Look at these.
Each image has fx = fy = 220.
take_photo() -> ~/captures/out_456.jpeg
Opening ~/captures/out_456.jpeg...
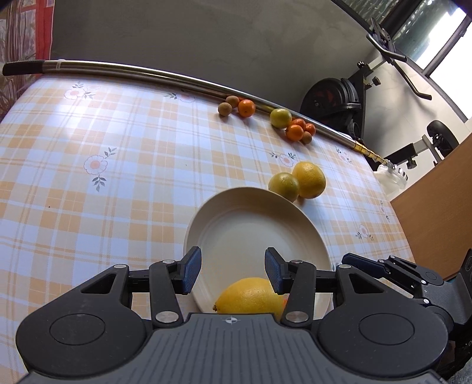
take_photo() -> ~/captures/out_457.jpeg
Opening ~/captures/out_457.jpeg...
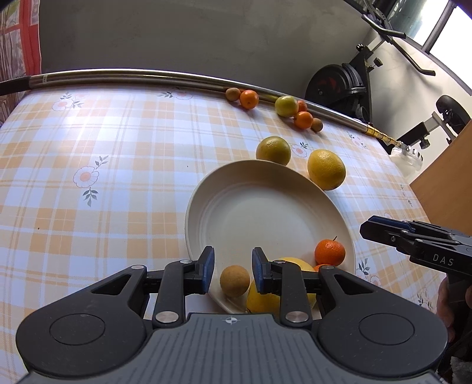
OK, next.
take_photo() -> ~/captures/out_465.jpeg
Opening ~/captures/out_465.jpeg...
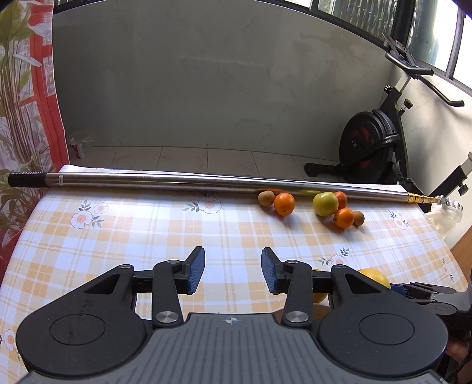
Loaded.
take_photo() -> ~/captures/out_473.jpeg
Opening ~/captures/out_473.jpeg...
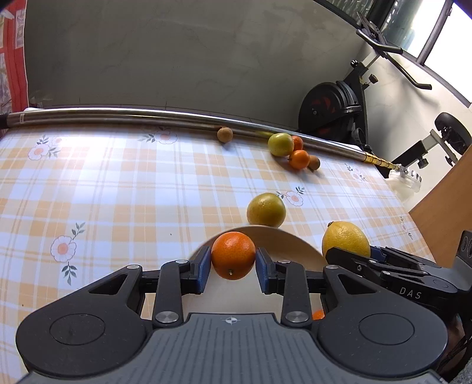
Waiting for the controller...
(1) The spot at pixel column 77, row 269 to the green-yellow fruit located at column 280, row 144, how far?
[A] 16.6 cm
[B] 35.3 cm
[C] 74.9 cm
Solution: B
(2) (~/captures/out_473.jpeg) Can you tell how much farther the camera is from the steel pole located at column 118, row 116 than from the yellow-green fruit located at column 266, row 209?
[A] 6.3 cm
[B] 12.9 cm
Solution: A
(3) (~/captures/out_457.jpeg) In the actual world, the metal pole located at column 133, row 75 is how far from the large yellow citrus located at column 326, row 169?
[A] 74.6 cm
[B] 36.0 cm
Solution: B
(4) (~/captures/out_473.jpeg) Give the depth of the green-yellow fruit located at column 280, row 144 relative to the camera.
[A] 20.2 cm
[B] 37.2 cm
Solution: B
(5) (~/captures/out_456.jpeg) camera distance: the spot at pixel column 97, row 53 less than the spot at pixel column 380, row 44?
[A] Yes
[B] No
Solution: B
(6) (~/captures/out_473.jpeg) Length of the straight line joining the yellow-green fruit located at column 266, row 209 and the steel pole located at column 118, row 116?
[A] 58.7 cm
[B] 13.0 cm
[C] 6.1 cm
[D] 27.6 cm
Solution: D
